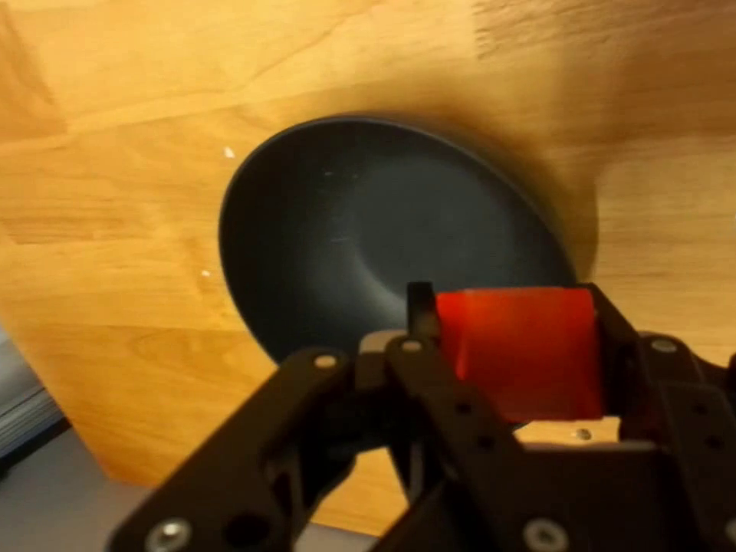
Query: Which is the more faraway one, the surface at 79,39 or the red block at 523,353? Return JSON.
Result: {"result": "surface at 79,39"}
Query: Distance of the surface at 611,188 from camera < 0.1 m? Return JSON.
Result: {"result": false}
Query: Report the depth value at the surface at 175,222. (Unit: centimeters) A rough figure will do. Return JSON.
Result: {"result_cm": 38}
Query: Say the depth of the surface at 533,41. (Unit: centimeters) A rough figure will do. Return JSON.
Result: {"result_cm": 23}
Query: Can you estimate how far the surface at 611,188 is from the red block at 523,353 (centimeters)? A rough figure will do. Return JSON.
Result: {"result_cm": 14}
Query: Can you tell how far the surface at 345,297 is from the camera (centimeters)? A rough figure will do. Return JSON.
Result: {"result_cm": 33}
